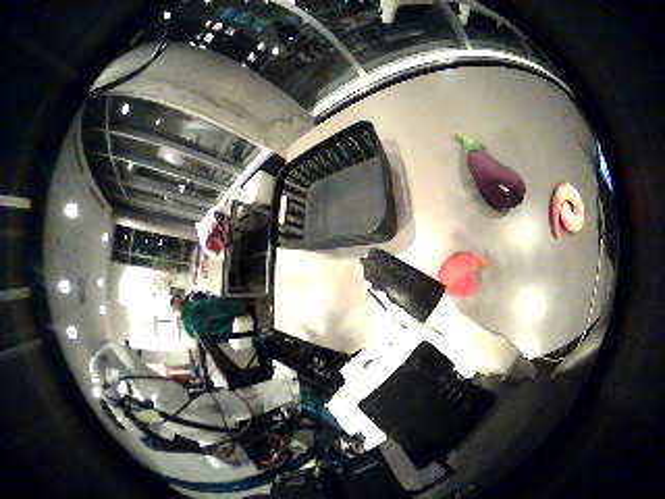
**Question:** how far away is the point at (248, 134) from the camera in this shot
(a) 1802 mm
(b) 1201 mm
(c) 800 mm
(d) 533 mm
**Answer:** b

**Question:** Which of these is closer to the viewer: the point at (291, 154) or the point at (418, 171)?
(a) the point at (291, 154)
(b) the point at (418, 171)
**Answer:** b

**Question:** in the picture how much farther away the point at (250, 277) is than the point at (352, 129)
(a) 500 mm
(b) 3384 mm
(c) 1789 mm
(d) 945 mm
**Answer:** c

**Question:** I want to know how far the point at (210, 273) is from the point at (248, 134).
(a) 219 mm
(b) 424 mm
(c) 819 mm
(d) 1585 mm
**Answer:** d

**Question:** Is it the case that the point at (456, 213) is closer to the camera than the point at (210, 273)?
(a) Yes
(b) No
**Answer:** a

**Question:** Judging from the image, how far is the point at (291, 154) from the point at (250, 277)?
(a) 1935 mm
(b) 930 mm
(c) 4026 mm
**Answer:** a

